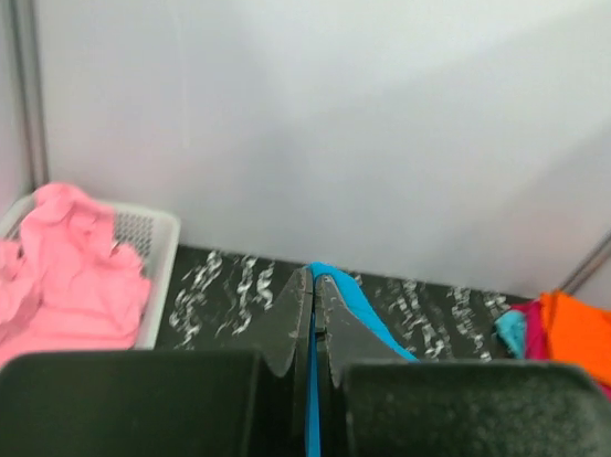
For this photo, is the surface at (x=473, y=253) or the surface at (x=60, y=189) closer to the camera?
the surface at (x=60, y=189)
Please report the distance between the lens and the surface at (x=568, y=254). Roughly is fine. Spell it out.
one hundred centimetres
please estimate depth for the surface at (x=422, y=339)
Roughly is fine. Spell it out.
eighty-eight centimetres
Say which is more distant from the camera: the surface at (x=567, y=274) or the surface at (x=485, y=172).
the surface at (x=567, y=274)
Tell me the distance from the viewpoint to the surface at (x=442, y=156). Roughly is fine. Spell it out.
eighty centimetres
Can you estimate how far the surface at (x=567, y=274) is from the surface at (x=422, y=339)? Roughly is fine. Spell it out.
forty-seven centimetres
